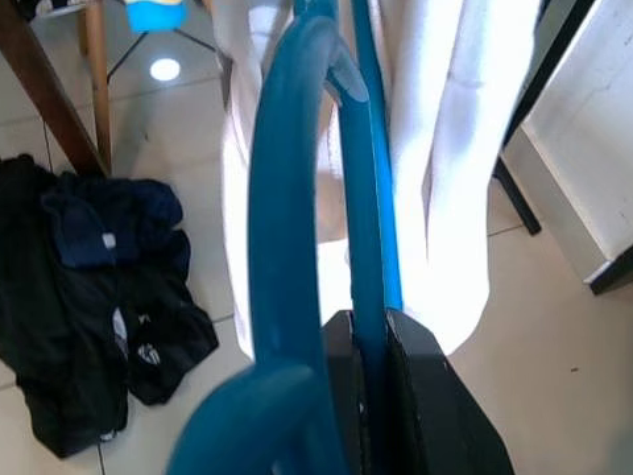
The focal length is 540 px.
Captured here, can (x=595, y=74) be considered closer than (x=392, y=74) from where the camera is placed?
No

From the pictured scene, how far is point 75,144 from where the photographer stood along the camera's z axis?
0.846 meters

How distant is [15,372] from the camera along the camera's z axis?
0.858 meters

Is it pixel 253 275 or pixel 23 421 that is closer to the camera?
pixel 253 275

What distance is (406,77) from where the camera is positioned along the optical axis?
11.8 cm

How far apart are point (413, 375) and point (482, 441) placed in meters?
0.013

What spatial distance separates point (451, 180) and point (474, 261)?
2.9cm

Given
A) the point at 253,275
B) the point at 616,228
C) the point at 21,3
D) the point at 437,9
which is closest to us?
the point at 253,275

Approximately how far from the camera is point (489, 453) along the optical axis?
6.8cm

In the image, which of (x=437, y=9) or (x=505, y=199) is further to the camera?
(x=505, y=199)

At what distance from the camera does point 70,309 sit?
0.806 meters

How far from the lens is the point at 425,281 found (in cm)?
14.3

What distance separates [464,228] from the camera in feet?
0.464

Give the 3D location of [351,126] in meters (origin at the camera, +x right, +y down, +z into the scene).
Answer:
(0.007, -0.023, 0.109)

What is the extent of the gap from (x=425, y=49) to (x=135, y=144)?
3.450ft

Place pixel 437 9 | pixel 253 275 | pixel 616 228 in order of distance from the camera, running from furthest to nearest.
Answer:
1. pixel 616 228
2. pixel 437 9
3. pixel 253 275

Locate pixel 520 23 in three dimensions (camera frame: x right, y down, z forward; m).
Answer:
(0.046, -0.048, 0.120)

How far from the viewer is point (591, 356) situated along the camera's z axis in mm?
911

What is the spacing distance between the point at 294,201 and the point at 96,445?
2.982 ft

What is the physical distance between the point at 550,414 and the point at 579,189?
419mm

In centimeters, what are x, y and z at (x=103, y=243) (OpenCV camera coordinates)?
(-32.0, 0.9, 80.6)

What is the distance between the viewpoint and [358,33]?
0.121 metres

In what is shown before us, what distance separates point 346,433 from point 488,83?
91 millimetres
